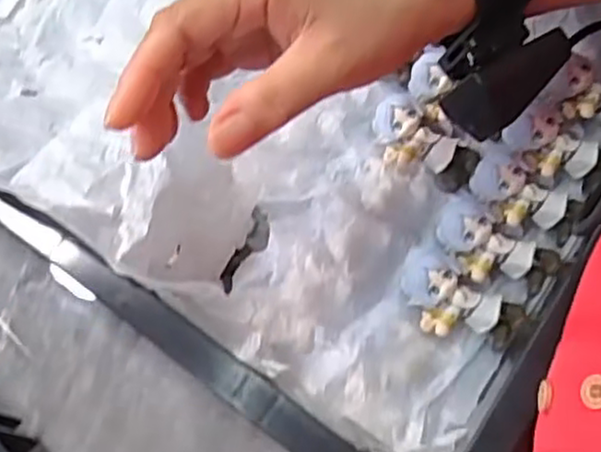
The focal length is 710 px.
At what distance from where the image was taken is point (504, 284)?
37.7 centimetres

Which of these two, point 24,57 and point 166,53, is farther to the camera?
point 24,57

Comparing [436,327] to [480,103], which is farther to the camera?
[436,327]

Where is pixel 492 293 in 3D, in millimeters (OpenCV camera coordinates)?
(103, 36, 379)

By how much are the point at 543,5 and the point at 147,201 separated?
0.705 ft

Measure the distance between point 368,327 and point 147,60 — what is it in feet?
0.624

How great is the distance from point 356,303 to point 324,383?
0.046 m

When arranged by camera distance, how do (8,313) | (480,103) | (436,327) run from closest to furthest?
(480,103) < (436,327) < (8,313)

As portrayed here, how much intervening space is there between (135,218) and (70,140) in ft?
0.205

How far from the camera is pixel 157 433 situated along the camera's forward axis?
0.393 meters

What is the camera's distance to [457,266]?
0.368 meters

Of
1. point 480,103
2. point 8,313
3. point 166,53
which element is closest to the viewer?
point 166,53

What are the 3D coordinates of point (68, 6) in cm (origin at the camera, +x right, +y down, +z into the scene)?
(-15.2, -14.4, 46.2)

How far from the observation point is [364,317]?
38.2 cm

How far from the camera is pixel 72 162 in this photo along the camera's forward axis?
0.361m

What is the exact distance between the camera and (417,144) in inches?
15.43

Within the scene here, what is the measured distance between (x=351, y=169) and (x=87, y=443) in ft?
0.685

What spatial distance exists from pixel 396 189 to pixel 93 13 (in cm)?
23.2

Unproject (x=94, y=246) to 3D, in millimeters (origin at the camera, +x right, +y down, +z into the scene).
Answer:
(-92, 9, 324)

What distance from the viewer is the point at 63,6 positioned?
461 mm

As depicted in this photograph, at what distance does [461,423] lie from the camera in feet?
1.166

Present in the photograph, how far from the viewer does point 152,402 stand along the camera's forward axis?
39.9cm
